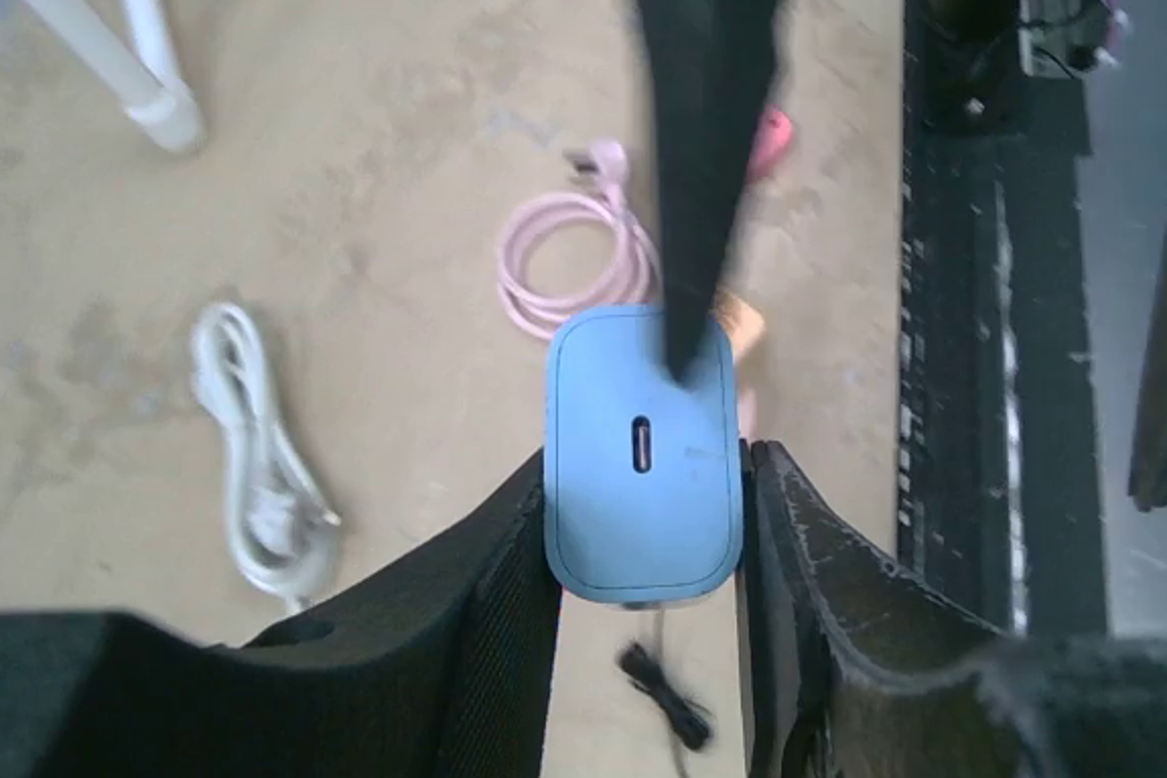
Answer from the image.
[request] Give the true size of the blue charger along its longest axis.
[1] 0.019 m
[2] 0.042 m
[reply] 2
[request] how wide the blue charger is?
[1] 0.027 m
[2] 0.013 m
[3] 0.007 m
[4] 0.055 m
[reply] 1
